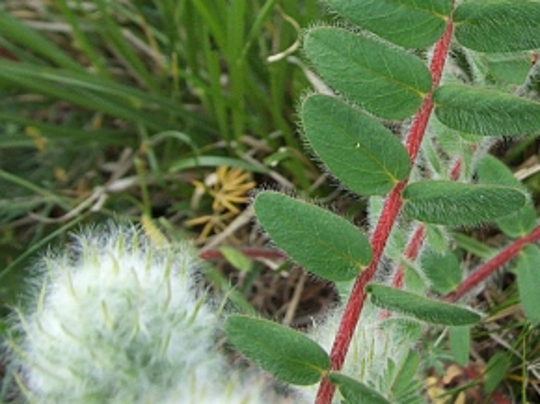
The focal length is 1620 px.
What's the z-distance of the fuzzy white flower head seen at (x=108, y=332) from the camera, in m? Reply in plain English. The camera is separated from the fuzzy white flower head seen at (x=108, y=332) by 0.250 metres.
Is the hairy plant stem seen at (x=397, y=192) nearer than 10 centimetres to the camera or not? No.
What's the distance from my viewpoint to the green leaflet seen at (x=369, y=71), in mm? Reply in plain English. The camera sees the green leaflet seen at (x=369, y=71) at a depth of 261 millimetres.
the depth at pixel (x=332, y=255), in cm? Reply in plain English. Pixel (x=332, y=255) has a depth from the camera of 26.5 centimetres.
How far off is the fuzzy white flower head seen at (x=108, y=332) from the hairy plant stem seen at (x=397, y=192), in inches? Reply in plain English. The vector from the hairy plant stem seen at (x=397, y=192) to the fuzzy white flower head seen at (x=108, y=332) has a length of 2.1 inches.
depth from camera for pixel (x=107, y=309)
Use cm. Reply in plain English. From the lens, pixel (x=107, y=309) is about 24.9 centimetres away.
